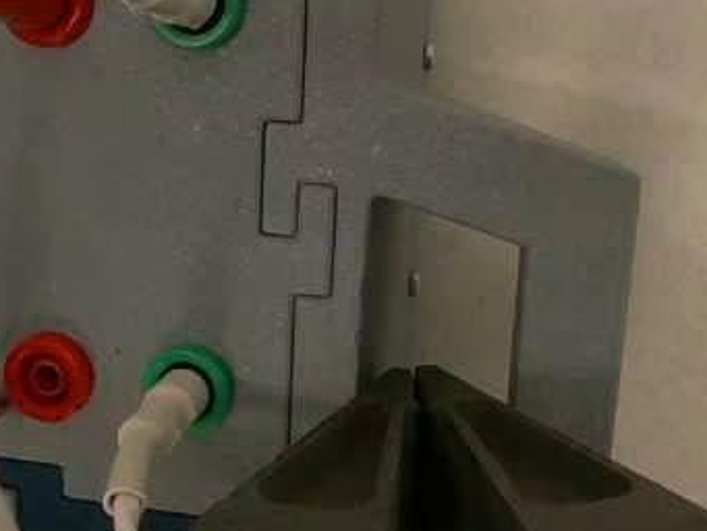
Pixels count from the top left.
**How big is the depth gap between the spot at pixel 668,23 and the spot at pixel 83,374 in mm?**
54 mm

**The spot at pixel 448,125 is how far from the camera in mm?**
125 mm

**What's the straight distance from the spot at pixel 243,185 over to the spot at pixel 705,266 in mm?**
122 mm

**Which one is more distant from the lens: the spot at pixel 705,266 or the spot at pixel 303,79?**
the spot at pixel 705,266

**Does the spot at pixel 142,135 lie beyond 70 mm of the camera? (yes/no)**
yes

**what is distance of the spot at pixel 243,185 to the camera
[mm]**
131 mm

